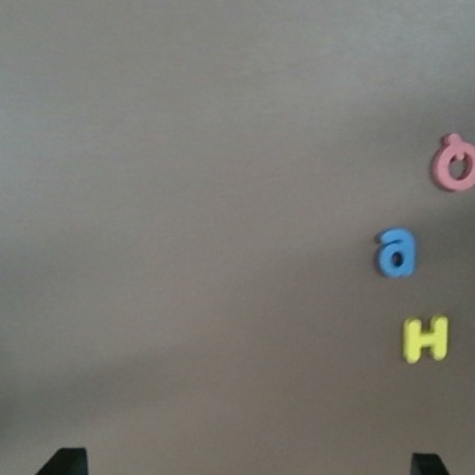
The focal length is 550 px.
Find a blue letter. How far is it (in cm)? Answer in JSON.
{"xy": [395, 260], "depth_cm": 38.4}
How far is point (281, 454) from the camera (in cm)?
41.0
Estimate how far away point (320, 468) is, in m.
0.42
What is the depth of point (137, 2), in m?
0.32
